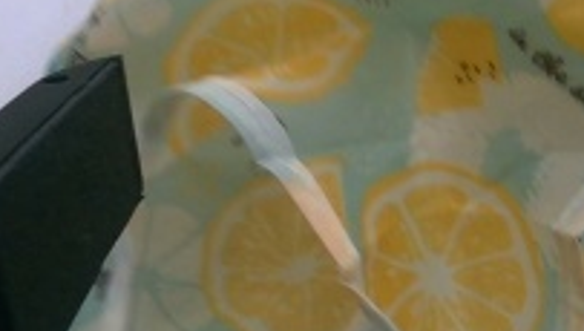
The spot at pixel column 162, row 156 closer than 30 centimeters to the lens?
Yes
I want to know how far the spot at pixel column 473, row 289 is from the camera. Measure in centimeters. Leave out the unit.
15.0
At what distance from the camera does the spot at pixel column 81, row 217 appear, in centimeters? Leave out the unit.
8.6
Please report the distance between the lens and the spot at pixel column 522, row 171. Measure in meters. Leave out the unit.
0.144
